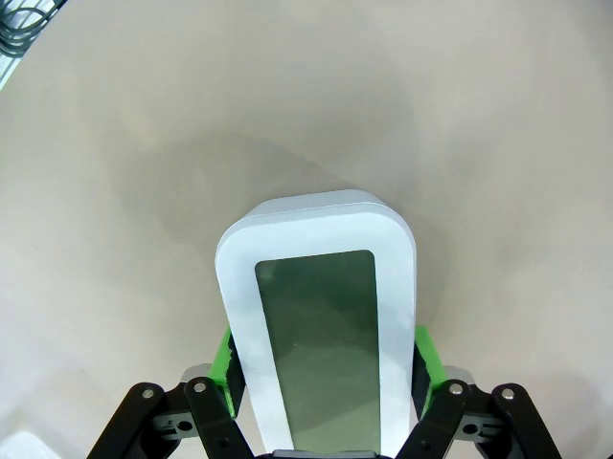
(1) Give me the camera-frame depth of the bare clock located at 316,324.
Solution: about 10.9 cm
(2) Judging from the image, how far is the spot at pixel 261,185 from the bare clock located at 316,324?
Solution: about 5.8 cm
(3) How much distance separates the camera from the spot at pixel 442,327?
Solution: about 14.5 cm
